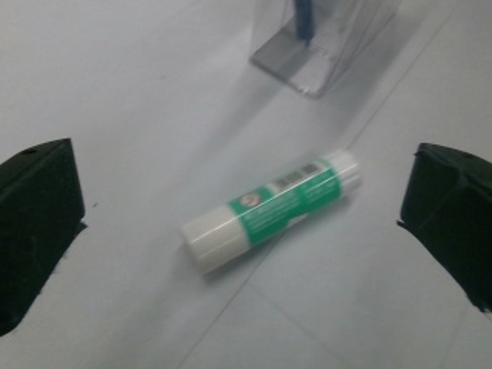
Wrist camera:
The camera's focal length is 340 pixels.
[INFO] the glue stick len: 95mm
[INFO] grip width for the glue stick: 23mm
